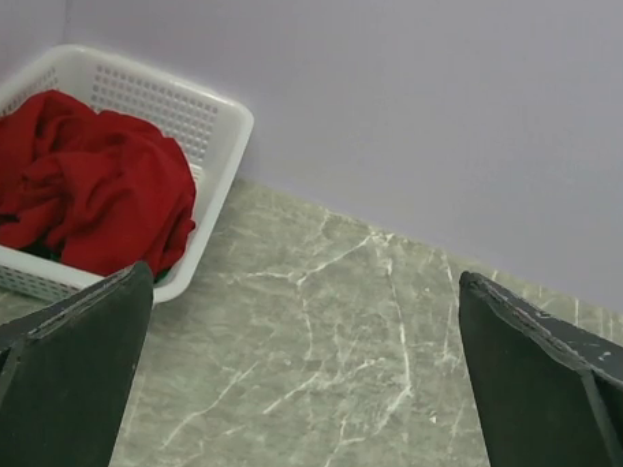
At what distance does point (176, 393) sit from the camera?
0.522m

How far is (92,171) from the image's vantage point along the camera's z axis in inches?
19.90

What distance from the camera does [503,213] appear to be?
2.531 feet

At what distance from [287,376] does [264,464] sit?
3.88 inches

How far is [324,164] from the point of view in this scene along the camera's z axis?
0.752 metres

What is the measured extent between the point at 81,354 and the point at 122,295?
0.076 ft

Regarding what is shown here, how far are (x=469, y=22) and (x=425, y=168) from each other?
0.205 metres

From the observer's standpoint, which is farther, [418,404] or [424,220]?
[424,220]

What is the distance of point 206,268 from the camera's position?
2.098ft

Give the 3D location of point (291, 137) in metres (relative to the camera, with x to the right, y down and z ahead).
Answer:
(-0.027, -0.132, 0.730)

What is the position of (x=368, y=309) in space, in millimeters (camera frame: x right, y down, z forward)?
(72, 96, 682)

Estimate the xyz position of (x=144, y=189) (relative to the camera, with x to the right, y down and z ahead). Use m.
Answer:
(-0.159, -0.042, 0.511)

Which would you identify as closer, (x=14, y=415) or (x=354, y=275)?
(x=14, y=415)

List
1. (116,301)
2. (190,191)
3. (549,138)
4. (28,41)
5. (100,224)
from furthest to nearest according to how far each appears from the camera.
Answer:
(549,138)
(28,41)
(190,191)
(100,224)
(116,301)

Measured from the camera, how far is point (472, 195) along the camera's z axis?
0.758 metres

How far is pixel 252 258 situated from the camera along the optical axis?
26.55 inches

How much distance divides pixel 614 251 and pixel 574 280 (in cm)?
7.6

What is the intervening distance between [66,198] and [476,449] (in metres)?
0.504

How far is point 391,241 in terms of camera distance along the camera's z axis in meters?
0.792

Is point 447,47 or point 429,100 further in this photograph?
point 429,100

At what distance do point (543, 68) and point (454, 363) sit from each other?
14.82 inches

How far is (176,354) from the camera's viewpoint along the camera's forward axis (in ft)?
1.805

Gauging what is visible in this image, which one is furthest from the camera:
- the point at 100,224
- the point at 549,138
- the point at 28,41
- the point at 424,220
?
the point at 424,220
